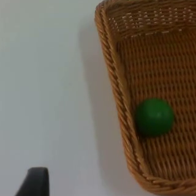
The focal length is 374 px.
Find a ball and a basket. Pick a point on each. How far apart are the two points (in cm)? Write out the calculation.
Ball: at (153, 116), depth ≈ 43.4 cm
Basket: at (110, 63), depth ≈ 47.3 cm
Difference across the image ≈ 7.7 cm
Depth difference = 47.3 − 43.4 = 3.9 cm
Distance = √(difference across the image² + depth difference²) = √(7.7² + 3.9²) = 8.6 cm
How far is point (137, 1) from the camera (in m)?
0.547
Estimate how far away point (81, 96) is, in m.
0.514
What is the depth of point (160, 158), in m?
0.437
